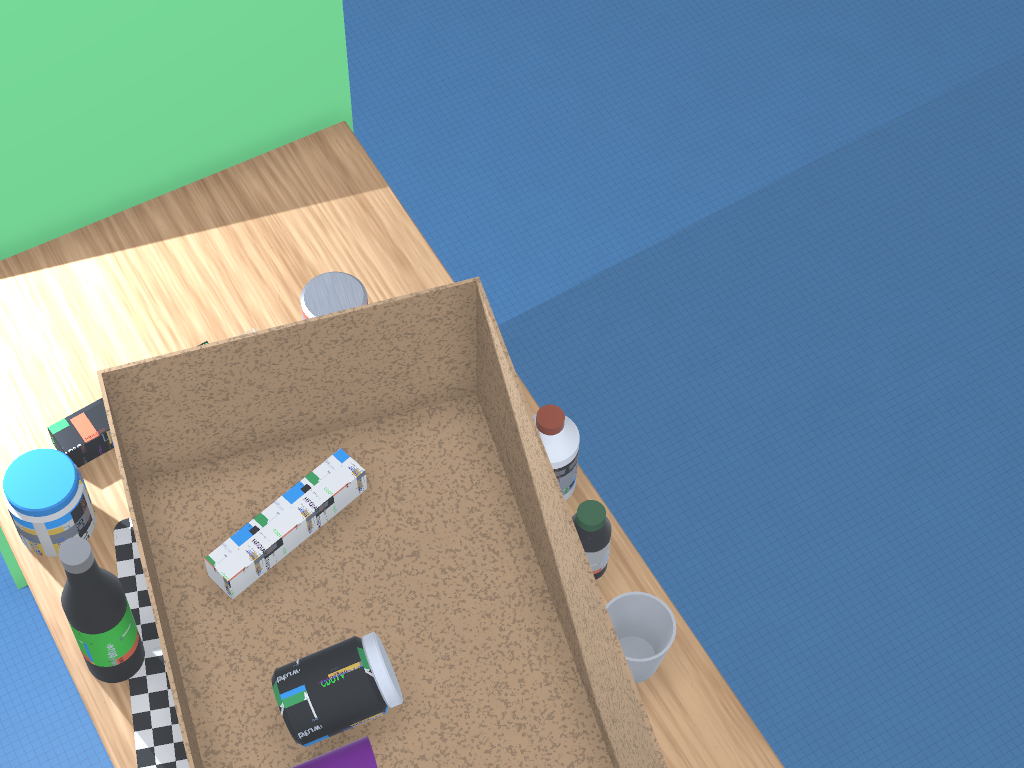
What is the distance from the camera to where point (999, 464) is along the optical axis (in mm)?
2887

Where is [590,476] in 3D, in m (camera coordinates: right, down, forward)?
(0.123, 0.145, 2.864)

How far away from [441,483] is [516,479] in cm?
9.7

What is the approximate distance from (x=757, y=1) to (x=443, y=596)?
1.853 m

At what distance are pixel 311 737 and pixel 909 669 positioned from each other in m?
1.193

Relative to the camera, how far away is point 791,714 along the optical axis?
2.649m

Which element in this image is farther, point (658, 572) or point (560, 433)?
point (658, 572)

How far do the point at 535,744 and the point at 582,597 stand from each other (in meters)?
0.182

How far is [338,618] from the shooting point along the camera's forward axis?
6.297 feet

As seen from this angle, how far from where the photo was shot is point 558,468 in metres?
1.936

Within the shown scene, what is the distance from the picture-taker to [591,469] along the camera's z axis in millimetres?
2871

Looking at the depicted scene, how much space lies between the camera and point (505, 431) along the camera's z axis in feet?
6.402

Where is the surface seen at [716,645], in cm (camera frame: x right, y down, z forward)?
(30.3, 38.7, 270.8)

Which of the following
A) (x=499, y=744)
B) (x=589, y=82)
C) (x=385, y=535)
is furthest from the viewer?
(x=589, y=82)

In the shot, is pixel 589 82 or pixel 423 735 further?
pixel 589 82

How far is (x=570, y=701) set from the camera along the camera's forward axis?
1872 mm

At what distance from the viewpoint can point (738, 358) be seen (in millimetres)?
2991
